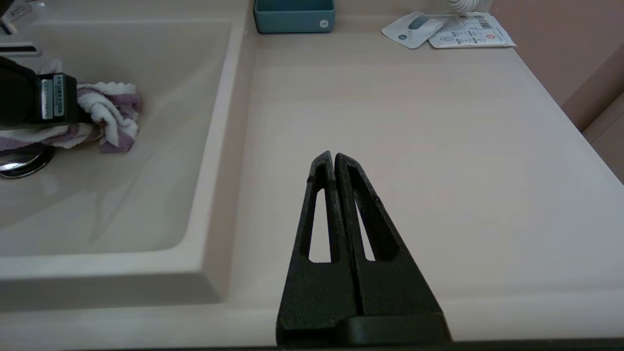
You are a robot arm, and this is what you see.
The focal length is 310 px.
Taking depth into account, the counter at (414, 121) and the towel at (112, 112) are 14 inches apart.
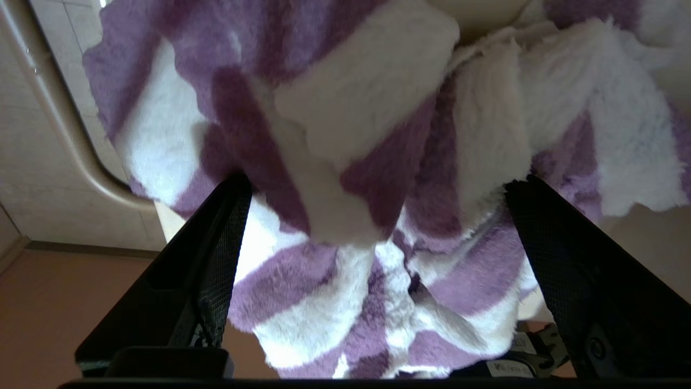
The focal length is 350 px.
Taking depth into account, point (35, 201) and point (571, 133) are 68 inches apart.
